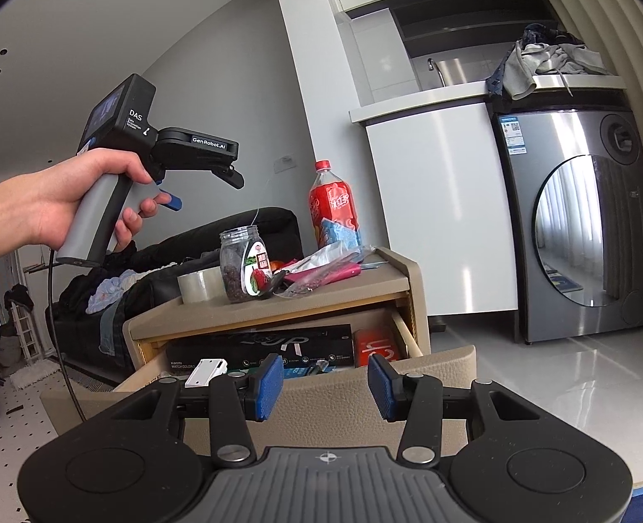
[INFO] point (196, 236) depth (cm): 200.0
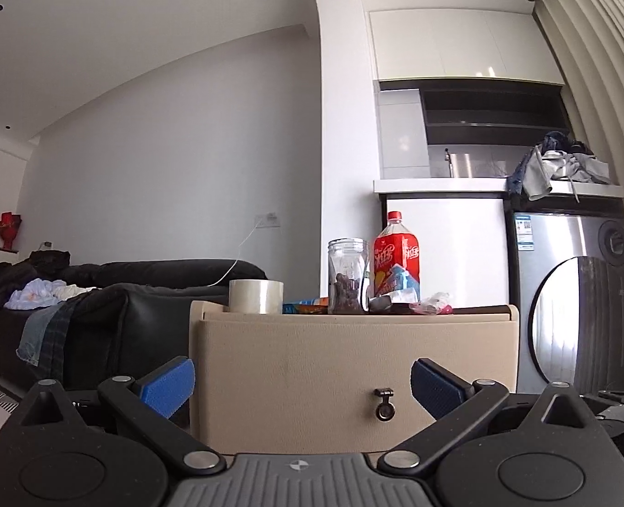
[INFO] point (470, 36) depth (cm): 154.4
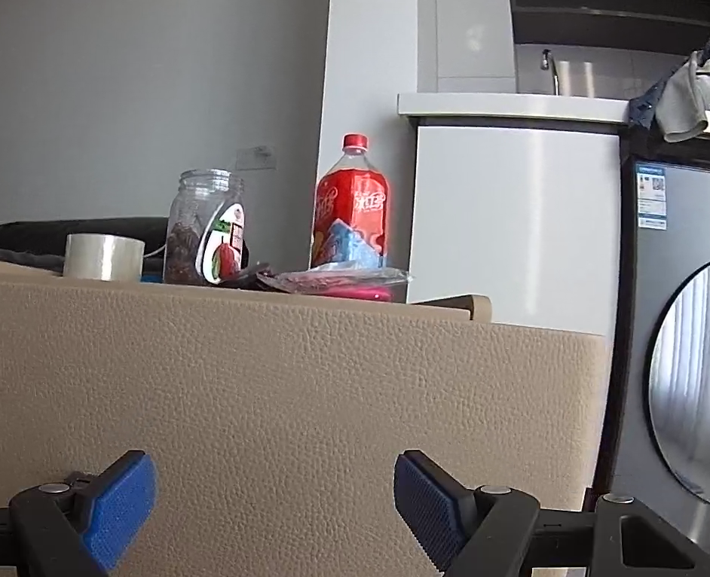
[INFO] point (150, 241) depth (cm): 172.6
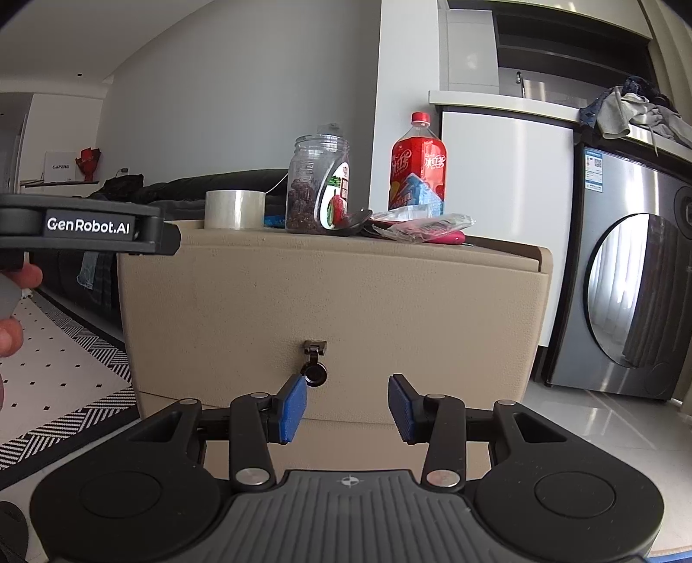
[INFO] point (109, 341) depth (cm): 100.0
